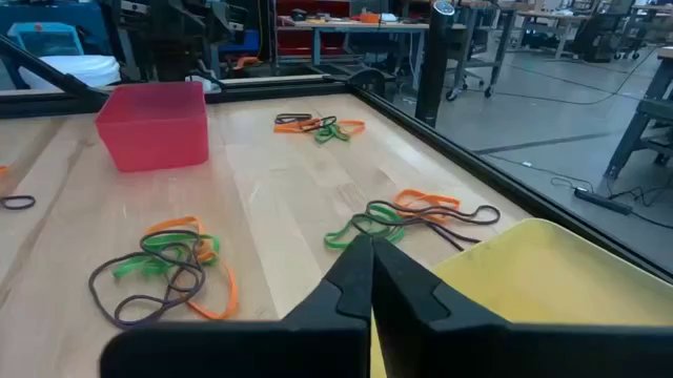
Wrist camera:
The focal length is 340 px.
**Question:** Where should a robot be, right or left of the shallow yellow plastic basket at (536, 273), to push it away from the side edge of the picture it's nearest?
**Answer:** right

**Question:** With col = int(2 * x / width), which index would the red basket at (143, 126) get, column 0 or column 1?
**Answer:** column 0

